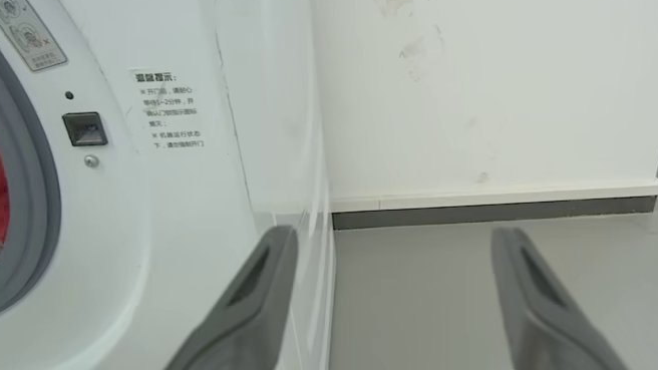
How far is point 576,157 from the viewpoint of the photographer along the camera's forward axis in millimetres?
933

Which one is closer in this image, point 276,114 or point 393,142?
point 276,114

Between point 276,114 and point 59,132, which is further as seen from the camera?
point 276,114

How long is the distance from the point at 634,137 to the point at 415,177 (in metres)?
0.432

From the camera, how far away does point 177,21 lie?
11.04 inches

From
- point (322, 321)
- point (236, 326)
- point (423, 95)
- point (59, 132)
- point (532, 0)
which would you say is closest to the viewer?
point (236, 326)

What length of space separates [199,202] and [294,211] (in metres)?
0.181

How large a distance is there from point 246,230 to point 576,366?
0.290m

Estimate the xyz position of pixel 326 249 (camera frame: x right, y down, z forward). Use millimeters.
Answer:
(-4, 106, 827)

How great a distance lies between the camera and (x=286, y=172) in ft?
1.562

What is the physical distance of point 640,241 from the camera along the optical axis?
3.010 feet

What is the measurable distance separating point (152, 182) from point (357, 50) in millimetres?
619

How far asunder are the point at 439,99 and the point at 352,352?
0.475m

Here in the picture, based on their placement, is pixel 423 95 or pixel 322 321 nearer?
pixel 322 321

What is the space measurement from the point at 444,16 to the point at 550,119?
11.06 inches

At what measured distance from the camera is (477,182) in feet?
3.223

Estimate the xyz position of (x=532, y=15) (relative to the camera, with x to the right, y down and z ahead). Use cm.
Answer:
(34.1, -28.7, 81.5)

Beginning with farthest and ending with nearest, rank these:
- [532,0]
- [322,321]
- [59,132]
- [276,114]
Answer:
[532,0]
[322,321]
[276,114]
[59,132]

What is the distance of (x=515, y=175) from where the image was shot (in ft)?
3.171

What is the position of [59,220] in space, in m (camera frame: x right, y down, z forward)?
(-0.193, 0.026, 0.377)

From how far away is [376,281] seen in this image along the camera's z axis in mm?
910

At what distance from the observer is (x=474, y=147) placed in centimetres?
94.7

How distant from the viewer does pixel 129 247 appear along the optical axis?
1.243ft
